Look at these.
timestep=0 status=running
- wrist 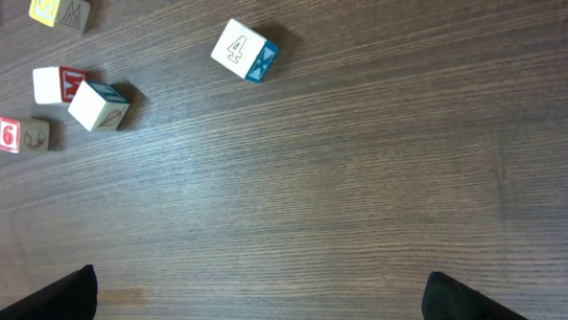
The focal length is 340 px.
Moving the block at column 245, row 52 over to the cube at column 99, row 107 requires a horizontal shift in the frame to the left.
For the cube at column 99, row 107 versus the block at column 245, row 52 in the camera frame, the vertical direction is down.
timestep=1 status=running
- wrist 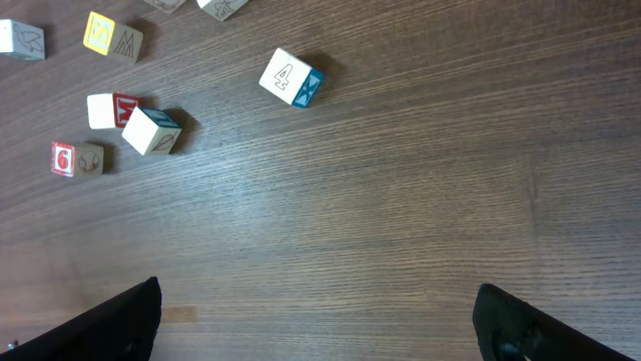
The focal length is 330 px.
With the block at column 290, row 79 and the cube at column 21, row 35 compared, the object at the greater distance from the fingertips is the cube.
